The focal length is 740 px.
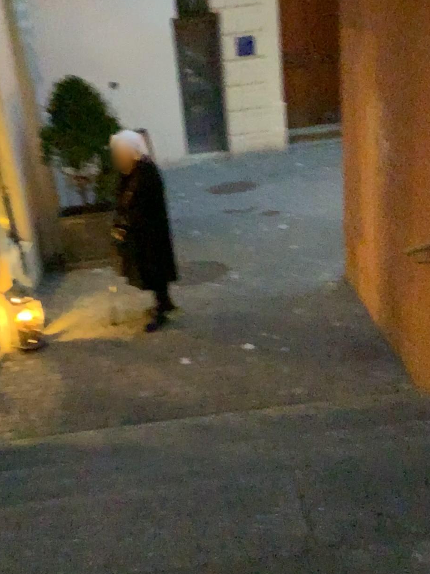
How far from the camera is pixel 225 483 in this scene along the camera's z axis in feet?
7.78

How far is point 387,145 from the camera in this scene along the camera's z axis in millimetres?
4529

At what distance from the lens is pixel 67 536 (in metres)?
2.17

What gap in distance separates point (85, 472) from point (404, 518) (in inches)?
46.6

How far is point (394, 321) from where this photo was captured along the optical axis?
4.75 metres

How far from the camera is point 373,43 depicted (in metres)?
4.67

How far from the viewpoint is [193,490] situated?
7.75 feet

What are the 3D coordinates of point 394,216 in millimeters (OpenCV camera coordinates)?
(1083, -427, 4507)

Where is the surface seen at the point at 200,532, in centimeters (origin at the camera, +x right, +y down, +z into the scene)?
(-4, 70, 213)

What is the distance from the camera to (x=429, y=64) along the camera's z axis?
366 centimetres

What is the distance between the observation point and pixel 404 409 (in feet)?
11.7

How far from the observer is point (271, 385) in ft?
15.4

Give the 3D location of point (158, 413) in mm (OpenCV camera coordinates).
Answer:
(-328, 735, 4340)
